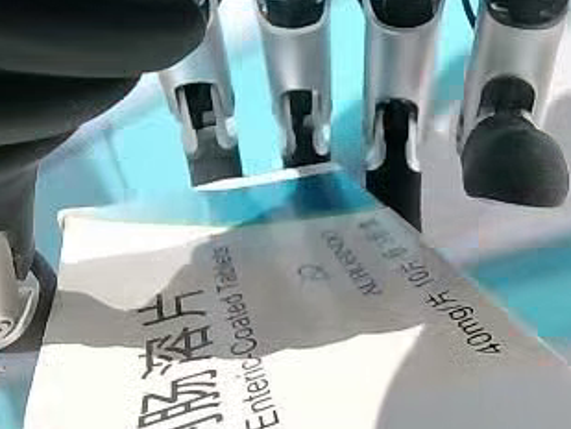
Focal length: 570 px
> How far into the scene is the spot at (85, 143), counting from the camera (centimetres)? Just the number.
23
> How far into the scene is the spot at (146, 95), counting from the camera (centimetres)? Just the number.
21
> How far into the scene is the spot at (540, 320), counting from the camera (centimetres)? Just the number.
17
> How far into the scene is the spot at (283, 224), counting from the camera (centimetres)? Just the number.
10
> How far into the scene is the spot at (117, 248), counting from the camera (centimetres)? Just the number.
10
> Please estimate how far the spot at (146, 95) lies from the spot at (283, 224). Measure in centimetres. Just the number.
13
